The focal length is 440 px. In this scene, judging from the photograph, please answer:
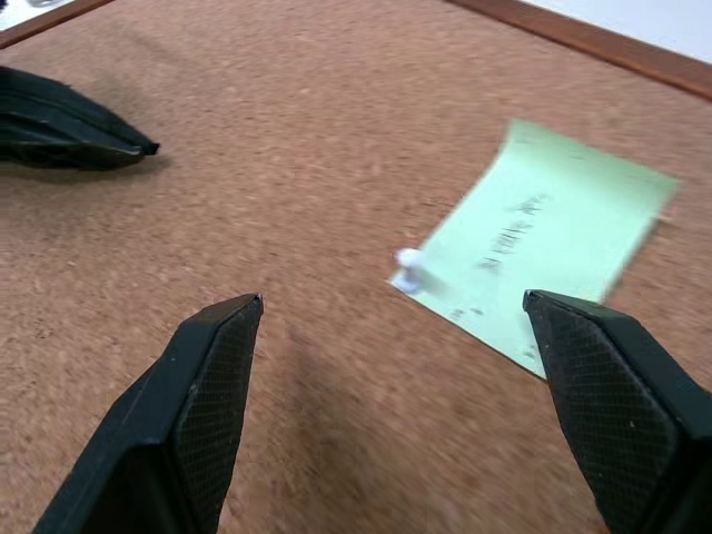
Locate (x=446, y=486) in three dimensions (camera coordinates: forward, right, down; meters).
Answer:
(0.099, 0.021, 0.050)

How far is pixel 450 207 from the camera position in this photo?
14.6 centimetres

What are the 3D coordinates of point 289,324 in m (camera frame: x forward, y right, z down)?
(0.127, -0.018, 0.017)

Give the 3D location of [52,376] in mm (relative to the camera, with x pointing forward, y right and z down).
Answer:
(127, -90, 33)

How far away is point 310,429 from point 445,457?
34 mm

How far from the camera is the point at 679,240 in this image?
0.421 ft

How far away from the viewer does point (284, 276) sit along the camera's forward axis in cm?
13.7

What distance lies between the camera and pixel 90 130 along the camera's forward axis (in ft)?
0.53

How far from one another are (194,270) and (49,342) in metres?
0.05

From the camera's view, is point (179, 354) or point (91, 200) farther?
point (91, 200)

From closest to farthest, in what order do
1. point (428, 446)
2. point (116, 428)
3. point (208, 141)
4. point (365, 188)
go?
1. point (116, 428)
2. point (428, 446)
3. point (365, 188)
4. point (208, 141)

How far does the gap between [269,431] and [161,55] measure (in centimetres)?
21.1

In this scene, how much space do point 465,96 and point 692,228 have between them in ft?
0.31

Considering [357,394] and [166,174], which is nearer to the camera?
[357,394]

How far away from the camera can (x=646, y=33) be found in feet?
0.67

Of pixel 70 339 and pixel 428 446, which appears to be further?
pixel 70 339

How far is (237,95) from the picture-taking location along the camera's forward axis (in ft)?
0.65

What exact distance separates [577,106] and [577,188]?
0.05m

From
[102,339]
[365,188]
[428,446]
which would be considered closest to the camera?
[428,446]

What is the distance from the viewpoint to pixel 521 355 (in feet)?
0.37

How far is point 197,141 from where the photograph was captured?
0.18m

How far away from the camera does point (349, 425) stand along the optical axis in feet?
0.36

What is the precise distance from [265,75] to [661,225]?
17.3 cm
